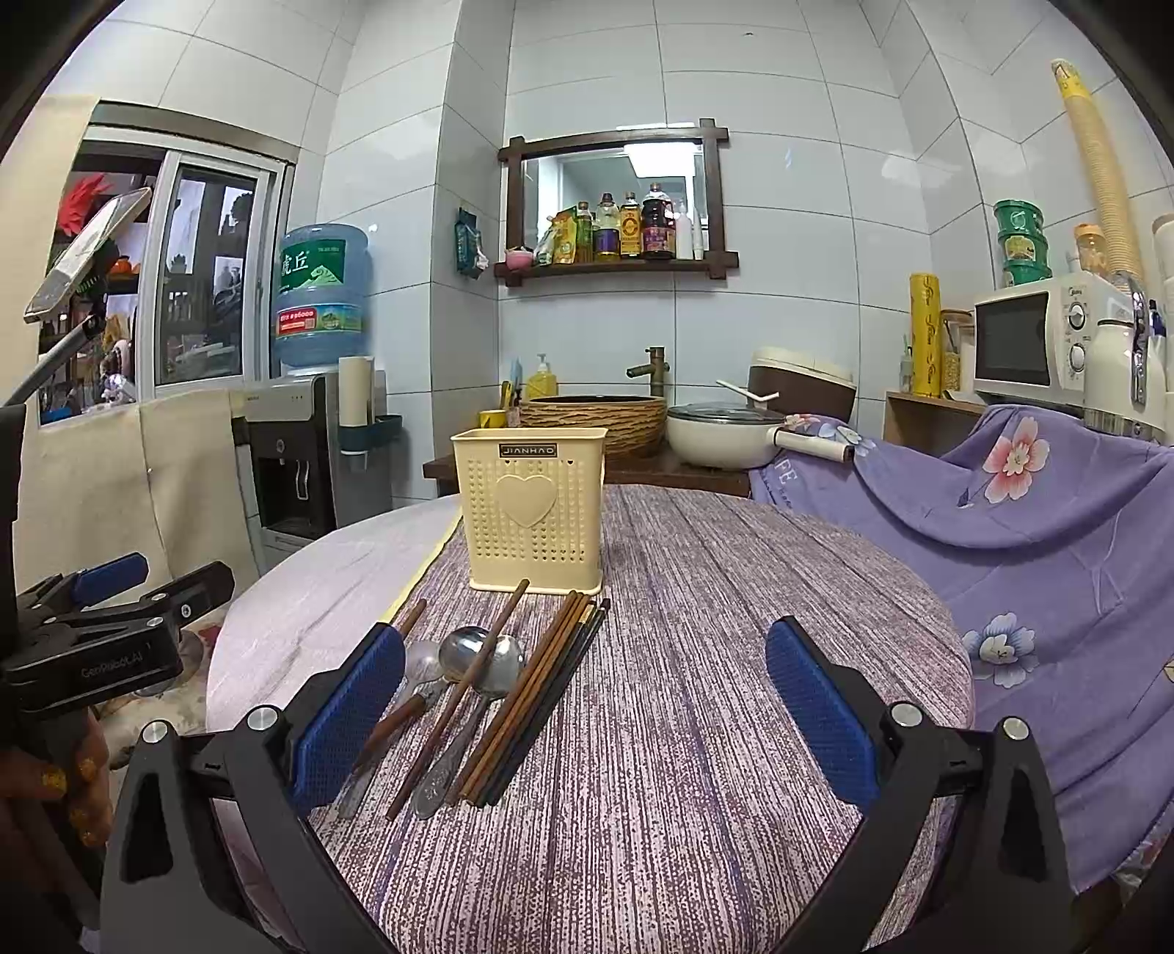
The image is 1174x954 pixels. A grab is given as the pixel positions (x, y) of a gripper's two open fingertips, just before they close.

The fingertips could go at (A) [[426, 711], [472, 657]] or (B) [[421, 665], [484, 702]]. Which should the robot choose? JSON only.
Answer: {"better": "B", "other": "finger_hits_object"}

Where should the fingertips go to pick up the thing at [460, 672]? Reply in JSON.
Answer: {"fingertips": [[435, 641], [523, 681]]}

